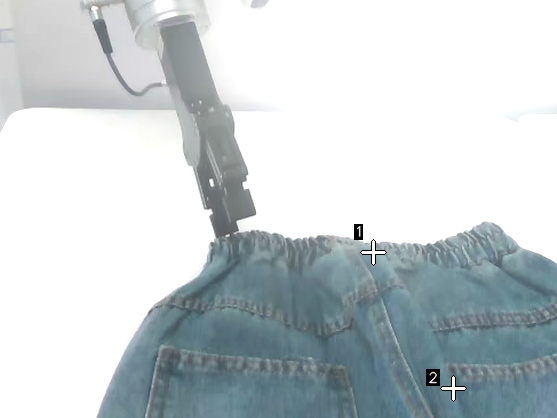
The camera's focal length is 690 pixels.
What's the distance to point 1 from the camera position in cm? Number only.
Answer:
46.5
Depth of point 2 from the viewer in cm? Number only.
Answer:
40.0
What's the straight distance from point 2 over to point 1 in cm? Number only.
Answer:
10.5
